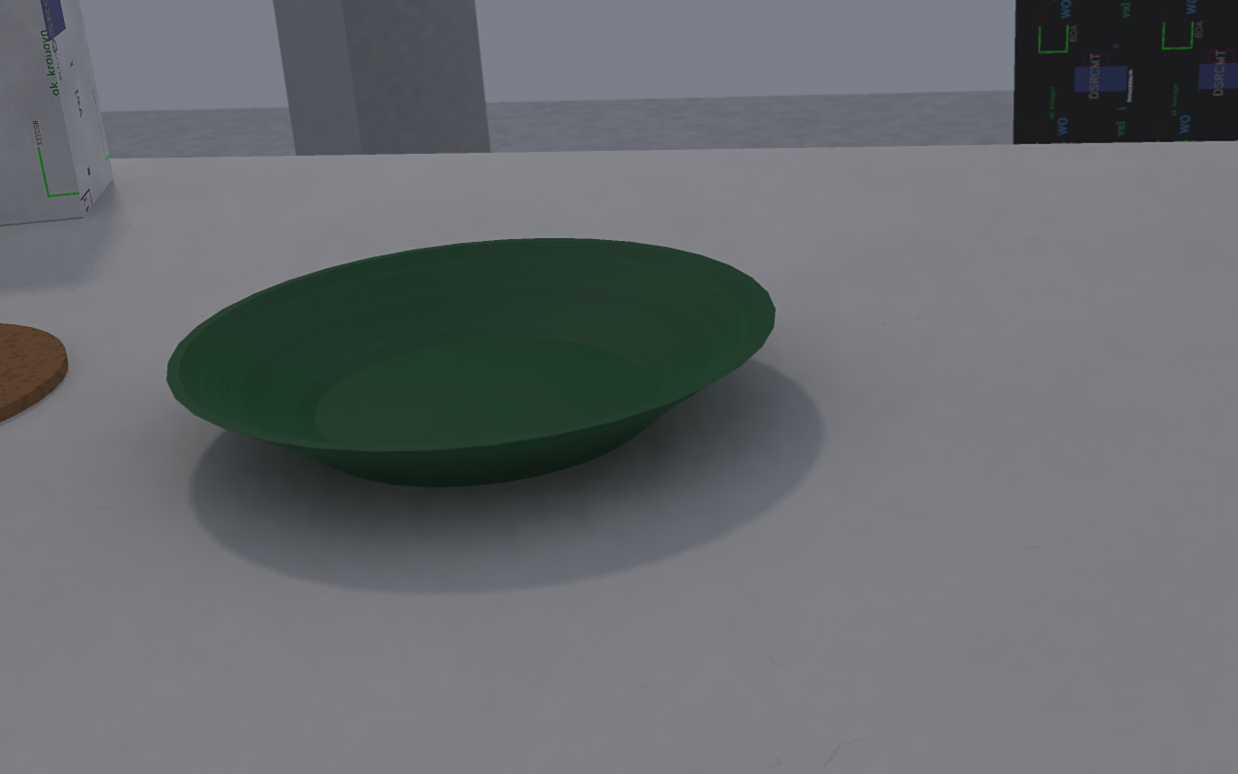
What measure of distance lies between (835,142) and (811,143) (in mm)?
61

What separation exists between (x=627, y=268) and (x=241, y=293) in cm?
14.4

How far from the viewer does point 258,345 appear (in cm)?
43.8

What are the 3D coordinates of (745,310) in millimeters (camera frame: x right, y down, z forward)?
(33, -20, 422)

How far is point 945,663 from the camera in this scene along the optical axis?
0.30m

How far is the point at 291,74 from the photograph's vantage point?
1912 mm

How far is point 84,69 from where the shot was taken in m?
0.67

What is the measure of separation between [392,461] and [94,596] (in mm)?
69

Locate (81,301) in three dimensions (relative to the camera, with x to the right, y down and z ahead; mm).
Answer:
(-180, -29, 541)

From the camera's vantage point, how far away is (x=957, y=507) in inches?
13.93

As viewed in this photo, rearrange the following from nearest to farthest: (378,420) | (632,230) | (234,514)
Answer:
(234,514) < (378,420) < (632,230)

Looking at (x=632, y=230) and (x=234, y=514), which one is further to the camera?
(x=632, y=230)

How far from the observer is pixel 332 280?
0.47m

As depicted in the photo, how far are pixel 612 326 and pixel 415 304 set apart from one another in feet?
0.20

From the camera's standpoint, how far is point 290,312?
0.46 meters

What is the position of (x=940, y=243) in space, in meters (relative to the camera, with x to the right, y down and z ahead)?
(0.106, -0.047, 0.531)

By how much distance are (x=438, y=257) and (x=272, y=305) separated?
0.178 ft

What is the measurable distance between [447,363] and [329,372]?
32 millimetres

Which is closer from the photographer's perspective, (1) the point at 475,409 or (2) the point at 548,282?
(1) the point at 475,409

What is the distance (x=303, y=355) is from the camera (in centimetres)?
44.5

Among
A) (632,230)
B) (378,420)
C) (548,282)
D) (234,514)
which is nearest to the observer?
(234,514)

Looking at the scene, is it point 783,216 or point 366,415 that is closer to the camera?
point 366,415

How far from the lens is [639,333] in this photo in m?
0.45
